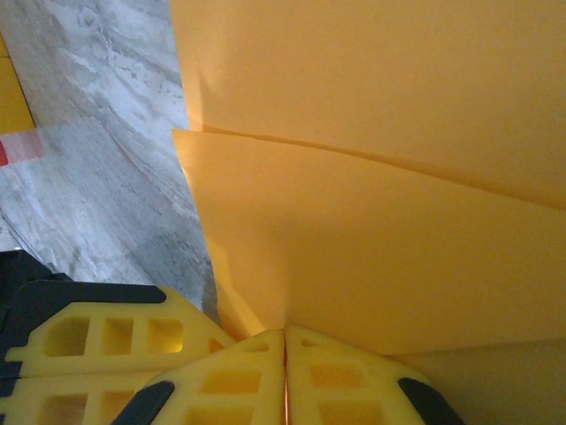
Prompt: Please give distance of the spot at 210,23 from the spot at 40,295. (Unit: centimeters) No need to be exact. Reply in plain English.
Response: From the spot at 210,23 to the spot at 40,295 it is 9cm.

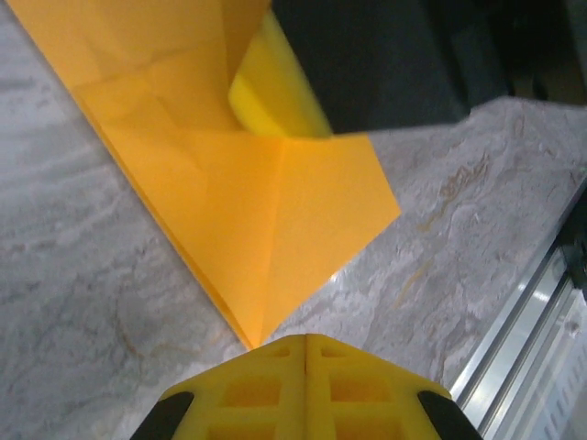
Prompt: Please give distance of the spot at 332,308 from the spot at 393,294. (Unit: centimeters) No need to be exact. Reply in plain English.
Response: From the spot at 332,308 to the spot at 393,294 it is 4cm.

